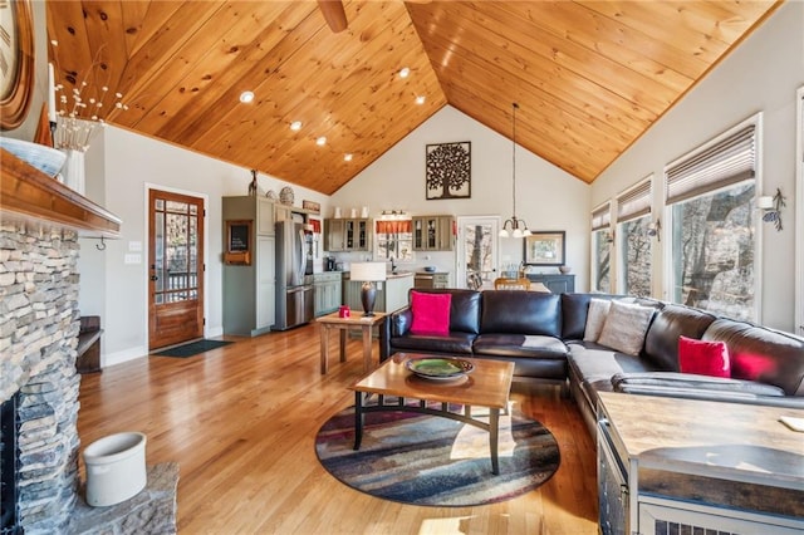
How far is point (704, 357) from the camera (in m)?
2.15
